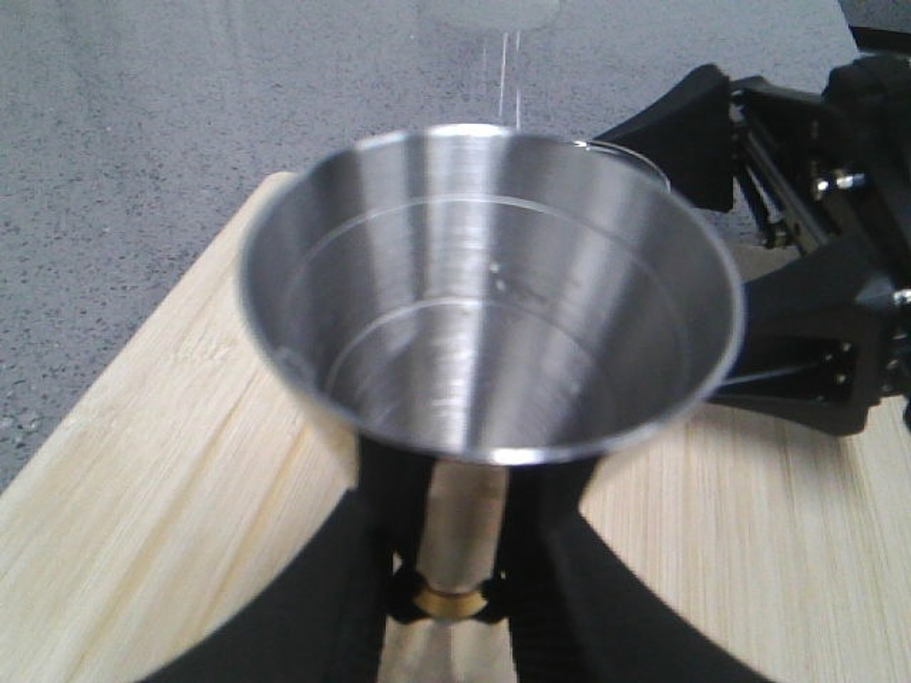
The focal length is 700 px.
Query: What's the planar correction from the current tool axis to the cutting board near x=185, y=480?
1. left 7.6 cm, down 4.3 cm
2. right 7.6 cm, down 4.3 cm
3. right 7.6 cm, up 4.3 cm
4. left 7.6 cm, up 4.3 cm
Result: 1
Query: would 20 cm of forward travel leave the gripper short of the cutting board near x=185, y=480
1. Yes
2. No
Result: 2
